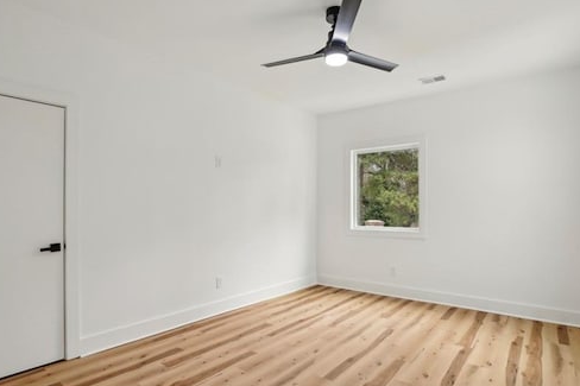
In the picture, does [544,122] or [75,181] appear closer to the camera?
[75,181]

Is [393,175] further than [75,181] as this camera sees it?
Yes

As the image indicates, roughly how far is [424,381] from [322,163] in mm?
3774

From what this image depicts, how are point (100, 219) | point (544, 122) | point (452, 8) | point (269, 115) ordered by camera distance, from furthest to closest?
point (269, 115), point (544, 122), point (100, 219), point (452, 8)

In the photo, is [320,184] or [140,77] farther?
[320,184]

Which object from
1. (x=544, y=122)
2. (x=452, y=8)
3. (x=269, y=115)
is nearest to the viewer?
(x=452, y=8)

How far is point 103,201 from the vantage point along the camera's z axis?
3.20m

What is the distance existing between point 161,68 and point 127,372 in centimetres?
276

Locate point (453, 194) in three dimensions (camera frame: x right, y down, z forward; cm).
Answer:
(206, 2, 437)

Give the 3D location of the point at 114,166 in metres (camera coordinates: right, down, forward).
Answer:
(-1.56, -0.23, 3.28)

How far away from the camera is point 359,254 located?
5.20 m

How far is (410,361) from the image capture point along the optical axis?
2.74 meters

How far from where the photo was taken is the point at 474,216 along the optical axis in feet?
13.8

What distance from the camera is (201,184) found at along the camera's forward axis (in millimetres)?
3998

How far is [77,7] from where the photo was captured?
282cm

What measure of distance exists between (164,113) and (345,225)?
2.99m

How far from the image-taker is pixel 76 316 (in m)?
2.95

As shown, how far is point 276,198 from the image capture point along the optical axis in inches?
196

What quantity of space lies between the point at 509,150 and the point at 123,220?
4161 millimetres

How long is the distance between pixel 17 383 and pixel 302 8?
3369 mm

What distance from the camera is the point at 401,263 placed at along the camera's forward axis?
4769 mm

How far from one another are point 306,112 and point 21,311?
4.20 metres

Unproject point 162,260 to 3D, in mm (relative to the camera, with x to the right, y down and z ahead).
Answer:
(-1267, 683, 3588)
